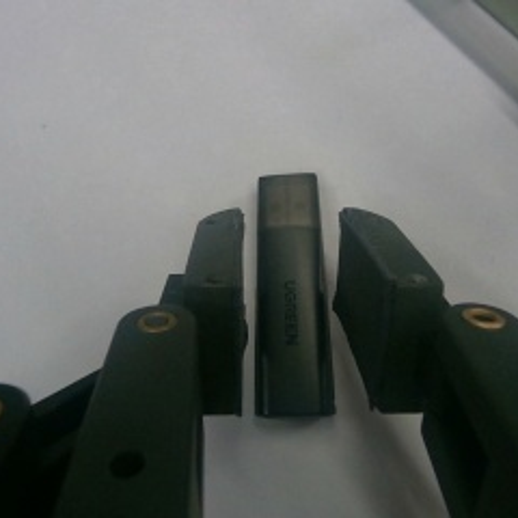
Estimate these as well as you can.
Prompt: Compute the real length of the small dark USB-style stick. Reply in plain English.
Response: Approximately 2.2 inches.

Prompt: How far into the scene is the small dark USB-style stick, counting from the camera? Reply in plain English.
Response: Estimated at 3.9 inches.

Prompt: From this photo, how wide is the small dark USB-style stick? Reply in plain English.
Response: The small dark USB-style stick: about 0.6 inches.

